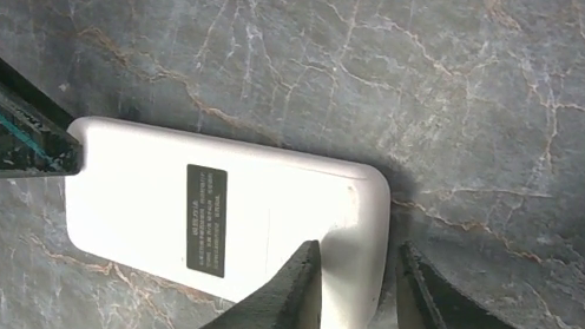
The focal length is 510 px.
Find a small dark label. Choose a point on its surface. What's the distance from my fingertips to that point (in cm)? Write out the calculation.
Where the fingertips would meet: at (358, 250), depth ≈ 15.0 cm
Small dark label: at (205, 179), depth ≈ 16.7 cm
Forward = object depth - fingertip depth = 16.7 - 15.0 = 1.7 cm
Right of the fingertips ≈ -5.0 cm
Down from the fingertips ≈ -2.1 cm
Distance = √(forward² + right² + down²) = √(1.7² + (-5.0)² + (-2.1)²) = 5.7 cm
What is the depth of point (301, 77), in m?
0.17
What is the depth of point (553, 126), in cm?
13.5
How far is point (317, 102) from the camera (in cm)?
16.6
